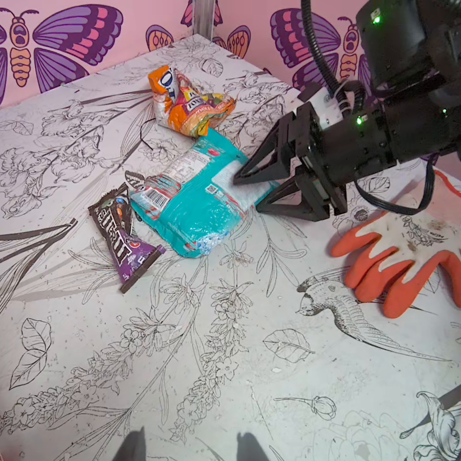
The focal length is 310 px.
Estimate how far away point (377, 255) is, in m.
0.348
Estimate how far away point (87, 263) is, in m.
0.359
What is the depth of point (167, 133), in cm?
49.6
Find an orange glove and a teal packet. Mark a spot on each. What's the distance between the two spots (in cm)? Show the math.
Orange glove: pixel (418, 242), depth ≈ 36.3 cm
Teal packet: pixel (190, 204), depth ≈ 37.4 cm
Offset across the image ≈ 27.1 cm
Depth offset = 37.4 − 36.3 = 1.1 cm
Distance = √(offset across the image² + depth offset²) = √(27.1² + 1.1²) = 27.1 cm
